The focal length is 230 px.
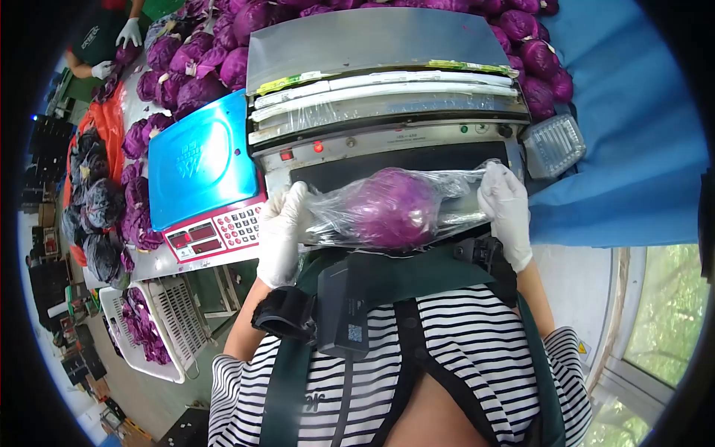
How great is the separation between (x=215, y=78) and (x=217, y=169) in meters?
0.242

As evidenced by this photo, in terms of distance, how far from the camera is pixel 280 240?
0.231 meters

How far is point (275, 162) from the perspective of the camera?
13.52 inches

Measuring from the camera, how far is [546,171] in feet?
1.330

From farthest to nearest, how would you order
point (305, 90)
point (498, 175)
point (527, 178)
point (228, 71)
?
point (527, 178) > point (228, 71) > point (305, 90) > point (498, 175)

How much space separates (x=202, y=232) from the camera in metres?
0.380

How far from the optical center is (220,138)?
1.078 ft

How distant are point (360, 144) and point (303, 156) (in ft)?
0.312

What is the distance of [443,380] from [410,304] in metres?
0.080

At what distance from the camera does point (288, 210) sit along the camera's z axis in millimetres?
239

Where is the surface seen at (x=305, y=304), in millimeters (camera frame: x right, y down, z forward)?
(-48, 61, 164)

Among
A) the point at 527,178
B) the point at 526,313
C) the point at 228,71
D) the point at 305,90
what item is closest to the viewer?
the point at 526,313

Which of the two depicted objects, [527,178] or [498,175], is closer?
[498,175]

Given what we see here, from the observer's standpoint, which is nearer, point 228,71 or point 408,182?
point 408,182

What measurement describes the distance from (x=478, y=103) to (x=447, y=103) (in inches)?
2.32

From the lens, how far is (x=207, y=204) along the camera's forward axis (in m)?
0.349

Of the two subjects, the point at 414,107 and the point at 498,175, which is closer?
the point at 498,175

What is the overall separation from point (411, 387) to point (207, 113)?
51.1 cm

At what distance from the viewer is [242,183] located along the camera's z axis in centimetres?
34.6

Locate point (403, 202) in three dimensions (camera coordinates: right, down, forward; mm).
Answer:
(38, -25, 249)

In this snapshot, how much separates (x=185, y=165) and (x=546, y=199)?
2.554 feet

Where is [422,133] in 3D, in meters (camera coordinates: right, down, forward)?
(0.089, -0.151, 0.349)

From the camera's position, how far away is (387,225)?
0.841 ft
